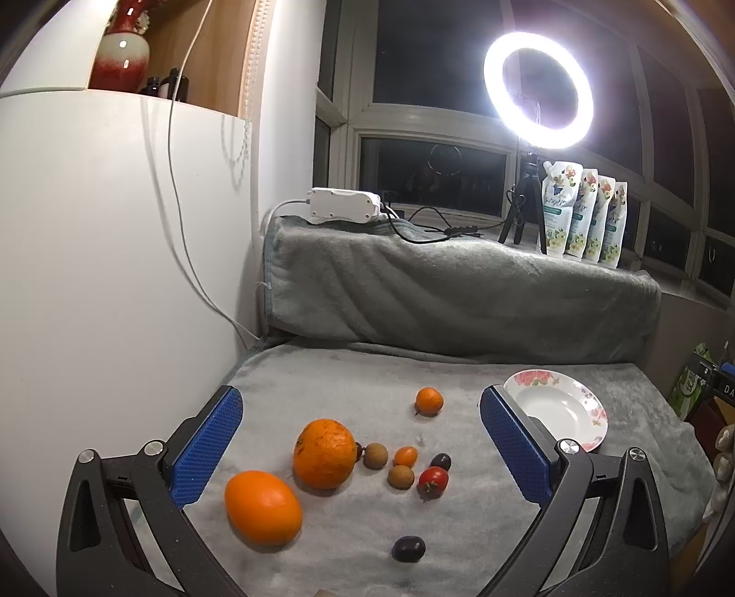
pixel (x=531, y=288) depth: 0.395 m.
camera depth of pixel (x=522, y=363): 0.455 m.
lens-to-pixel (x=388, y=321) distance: 0.456 m.
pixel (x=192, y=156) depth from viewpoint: 0.261 m.
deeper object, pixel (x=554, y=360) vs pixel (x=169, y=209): Pixel (x=554, y=360).
